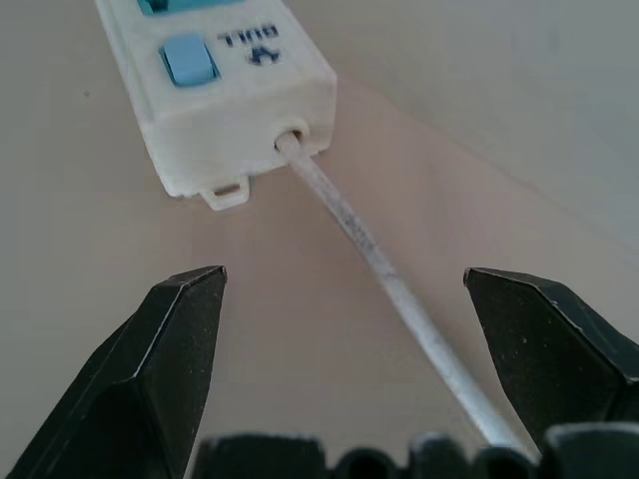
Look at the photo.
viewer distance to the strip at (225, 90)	125 mm.
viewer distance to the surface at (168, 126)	120 mm.
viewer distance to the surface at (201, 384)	80 mm.
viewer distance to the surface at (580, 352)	64 mm.
